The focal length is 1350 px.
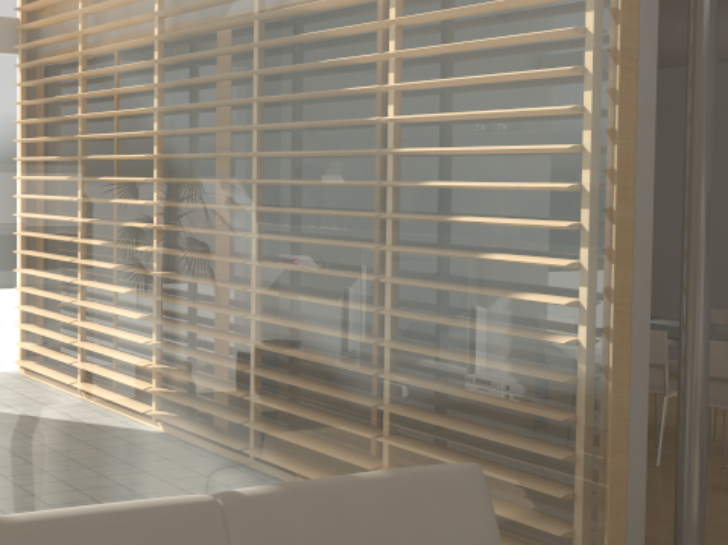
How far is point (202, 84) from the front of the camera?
14.2ft

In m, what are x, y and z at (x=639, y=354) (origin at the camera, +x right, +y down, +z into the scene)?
(1.09, 0.33, 5.43)

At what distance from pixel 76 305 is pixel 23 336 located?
190mm

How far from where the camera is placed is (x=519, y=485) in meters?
5.14

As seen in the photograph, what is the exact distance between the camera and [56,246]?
13.4ft

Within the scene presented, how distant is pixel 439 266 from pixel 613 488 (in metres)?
1.25

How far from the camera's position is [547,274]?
5152 millimetres

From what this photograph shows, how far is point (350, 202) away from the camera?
15.3 ft

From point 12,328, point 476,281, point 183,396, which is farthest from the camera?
point 476,281

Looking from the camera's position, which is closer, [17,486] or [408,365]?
[17,486]

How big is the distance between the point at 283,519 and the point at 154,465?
2.75ft

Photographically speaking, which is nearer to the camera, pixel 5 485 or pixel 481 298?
pixel 5 485

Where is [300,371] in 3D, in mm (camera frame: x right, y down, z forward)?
(-218, 336, 4588)

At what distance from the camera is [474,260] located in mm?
4960

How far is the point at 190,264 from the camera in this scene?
14.2 feet

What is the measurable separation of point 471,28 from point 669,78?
24.7 feet

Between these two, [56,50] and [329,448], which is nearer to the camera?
[56,50]

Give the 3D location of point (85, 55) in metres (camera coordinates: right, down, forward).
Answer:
(-0.85, -0.67, 4.10)

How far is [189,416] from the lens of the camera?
4.37 m

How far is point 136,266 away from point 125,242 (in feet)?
0.28

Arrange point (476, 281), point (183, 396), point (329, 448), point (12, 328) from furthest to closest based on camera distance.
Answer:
1. point (476, 281)
2. point (329, 448)
3. point (183, 396)
4. point (12, 328)

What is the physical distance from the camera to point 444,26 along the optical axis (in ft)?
15.8

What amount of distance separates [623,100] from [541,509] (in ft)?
5.30
